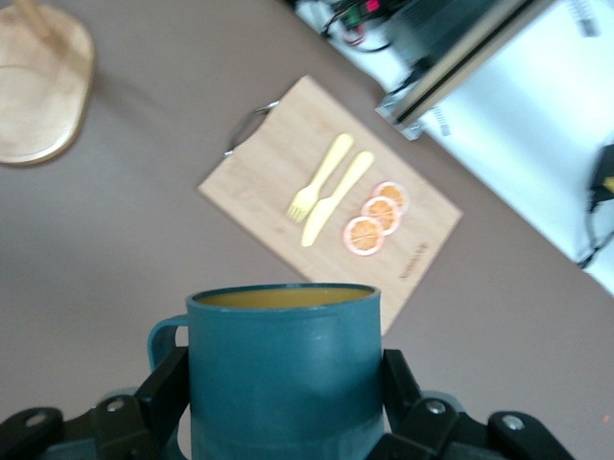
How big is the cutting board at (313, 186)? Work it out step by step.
True span ≈ 32.3 cm
Endpoints: (254, 133), (419, 280)
Span in the image = √((419 − 254)² + (280 − 133)²) = 221 px
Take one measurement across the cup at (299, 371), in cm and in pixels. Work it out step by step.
True span ≈ 7.0 cm
Endpoints: (189, 374), (380, 370)
Span in the image = √((380 − 189)² + (374 − 370)²) = 191 px
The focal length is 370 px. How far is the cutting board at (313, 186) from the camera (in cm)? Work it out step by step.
Depth = focal length × true span / span in the image = 370 × 32.3 / 221 = 54.1 cm
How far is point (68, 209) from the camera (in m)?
0.46
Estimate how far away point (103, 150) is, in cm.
48.4
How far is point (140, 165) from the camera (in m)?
0.49
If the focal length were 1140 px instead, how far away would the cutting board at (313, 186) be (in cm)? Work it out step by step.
Depth = focal length × true span / span in the image = 1140 × 32.3 / 221 = 166.6 cm
